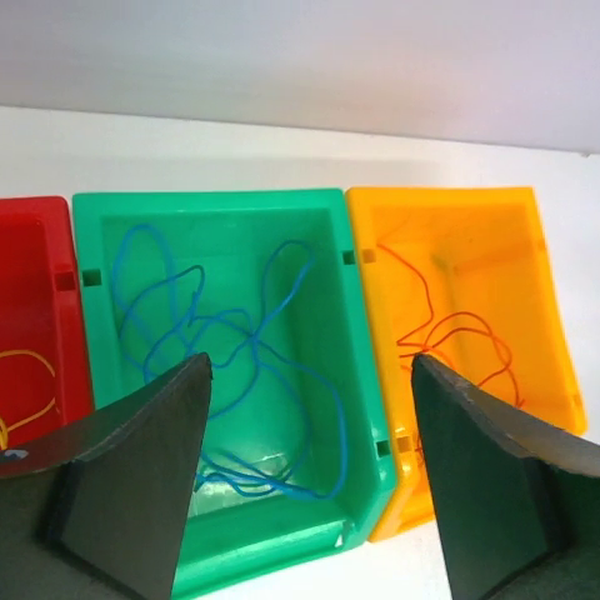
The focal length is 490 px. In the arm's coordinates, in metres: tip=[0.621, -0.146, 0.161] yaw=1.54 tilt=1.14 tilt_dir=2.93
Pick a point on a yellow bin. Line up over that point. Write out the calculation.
Yellow bin: pixel (455, 271)
Going straight down, the gripper lands at: (223, 388)
Offset right in the image ≈ 0.151 m
Offset up in the image ≈ 0.080 m
Image right, in the arm's axes = (cos(yaw), sin(yaw)) = (cos(1.54), sin(1.54)) = (0.031, 1.000)
Image up, in the arm's axes = (-sin(yaw), cos(yaw)) = (-1.000, 0.031)
Move = offset right × image right + offset up × image up = 0.151 × (0.031, 1.000) + 0.080 × (-1.000, 0.031) = (-0.075, 0.153) m
Target = tip + move = (0.621, -0.146) + (-0.075, 0.153) = (0.546, 0.007) m
Distance to move = √((-0.075)² + 0.153²) = 0.170 m
Lined up before moving (within 0.02 m)? 0.170 ≥ 0.02, so no
